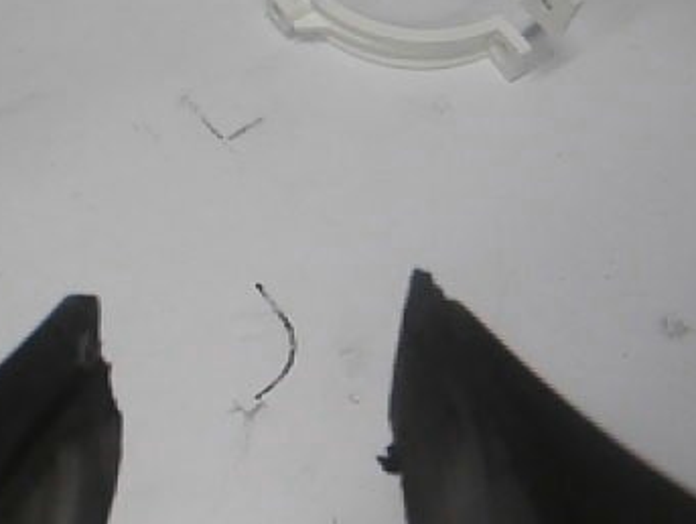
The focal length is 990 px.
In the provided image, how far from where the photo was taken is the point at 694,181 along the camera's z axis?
15.62 inches

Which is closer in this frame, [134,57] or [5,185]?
[5,185]

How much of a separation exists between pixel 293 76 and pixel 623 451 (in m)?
0.33

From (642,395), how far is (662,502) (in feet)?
0.96

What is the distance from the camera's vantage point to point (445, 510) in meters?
0.11

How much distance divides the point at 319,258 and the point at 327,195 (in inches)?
1.02

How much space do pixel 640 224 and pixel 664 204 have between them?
0.045ft

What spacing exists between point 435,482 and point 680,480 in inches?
10.33

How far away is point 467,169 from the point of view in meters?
0.39

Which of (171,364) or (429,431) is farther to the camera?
(171,364)

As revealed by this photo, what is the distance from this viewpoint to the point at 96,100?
0.39 meters

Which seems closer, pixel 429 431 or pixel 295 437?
pixel 429 431

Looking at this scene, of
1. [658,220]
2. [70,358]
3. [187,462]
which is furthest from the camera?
[658,220]

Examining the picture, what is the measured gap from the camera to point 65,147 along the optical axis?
1.247 feet

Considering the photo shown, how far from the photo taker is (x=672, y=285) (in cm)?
37.9

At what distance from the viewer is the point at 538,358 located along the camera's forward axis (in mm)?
365

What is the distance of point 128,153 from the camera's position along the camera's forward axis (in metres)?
0.38

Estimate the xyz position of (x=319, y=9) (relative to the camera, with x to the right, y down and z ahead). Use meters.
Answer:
(-0.011, -0.101, 0.393)

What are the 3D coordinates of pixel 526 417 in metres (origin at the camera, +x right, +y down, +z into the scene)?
(0.016, 0.014, 0.095)

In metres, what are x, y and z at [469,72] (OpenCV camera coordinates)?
(0.050, -0.078, 0.408)

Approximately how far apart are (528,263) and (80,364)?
29.1cm

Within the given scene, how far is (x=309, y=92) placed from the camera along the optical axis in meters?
0.40

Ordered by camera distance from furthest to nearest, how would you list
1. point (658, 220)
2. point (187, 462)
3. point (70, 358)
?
point (658, 220)
point (187, 462)
point (70, 358)
